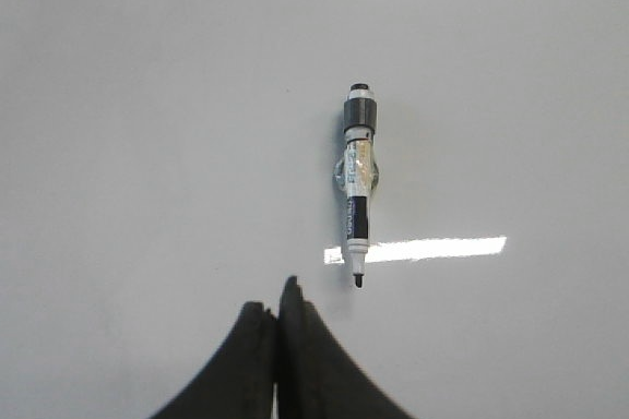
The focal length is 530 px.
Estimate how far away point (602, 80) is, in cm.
38.0
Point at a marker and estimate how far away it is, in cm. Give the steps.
Location: (356, 170)
Opposite edges: (346, 246), (368, 86)
Apparent size = √((368 − 346)² + (246 − 86)²) = 162 px
Real size ≈ 10.9 cm
Depth = focal length × real size ÷ apparent size = 530 × 10.9 ÷ 162 = 35.7 cm
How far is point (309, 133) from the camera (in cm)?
37.9
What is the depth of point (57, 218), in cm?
37.2
